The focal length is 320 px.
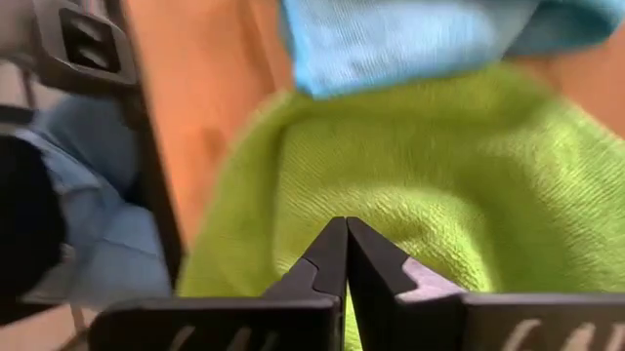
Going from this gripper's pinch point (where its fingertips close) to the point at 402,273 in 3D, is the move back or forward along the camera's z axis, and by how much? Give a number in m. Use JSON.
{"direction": "back", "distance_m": 0.043}

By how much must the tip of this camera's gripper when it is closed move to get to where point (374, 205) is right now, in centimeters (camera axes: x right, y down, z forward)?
(1.7, -0.5, 3.9)

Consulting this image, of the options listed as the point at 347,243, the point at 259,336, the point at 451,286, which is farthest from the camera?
the point at 347,243

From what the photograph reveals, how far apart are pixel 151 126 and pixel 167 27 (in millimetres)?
66

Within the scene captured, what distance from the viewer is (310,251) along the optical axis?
7.8cm

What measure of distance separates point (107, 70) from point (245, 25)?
0.092m

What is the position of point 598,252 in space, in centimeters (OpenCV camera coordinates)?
(10.6, 2.9, 11.8)

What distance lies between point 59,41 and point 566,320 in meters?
0.242

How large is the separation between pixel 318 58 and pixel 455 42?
0.058 m

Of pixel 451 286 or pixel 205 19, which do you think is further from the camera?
pixel 205 19

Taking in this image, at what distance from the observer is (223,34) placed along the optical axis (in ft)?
0.637

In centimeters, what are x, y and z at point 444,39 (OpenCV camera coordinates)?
(5.2, -5.6, 12.8)

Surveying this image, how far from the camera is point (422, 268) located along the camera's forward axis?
6.9 centimetres

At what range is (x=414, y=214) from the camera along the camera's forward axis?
14.0cm

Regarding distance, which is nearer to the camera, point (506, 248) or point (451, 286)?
point (451, 286)

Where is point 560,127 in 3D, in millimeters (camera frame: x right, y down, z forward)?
(95, -19, 122)

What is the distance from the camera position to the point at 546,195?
0.125 meters

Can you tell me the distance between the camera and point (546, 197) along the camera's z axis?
0.410ft

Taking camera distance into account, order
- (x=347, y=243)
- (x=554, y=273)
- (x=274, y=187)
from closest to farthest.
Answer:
(x=347, y=243) → (x=554, y=273) → (x=274, y=187)

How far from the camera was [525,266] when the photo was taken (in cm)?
13.6

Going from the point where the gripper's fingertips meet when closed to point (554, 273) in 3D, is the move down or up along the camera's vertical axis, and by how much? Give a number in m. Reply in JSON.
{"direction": "down", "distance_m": 0.021}

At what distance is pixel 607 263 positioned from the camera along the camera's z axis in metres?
0.115

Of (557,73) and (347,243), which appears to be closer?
(347,243)

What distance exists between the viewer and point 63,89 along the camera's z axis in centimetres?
19.4

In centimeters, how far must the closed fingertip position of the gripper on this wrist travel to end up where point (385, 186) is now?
5.1

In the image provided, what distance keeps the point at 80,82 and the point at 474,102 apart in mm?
219

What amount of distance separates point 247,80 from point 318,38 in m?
0.055
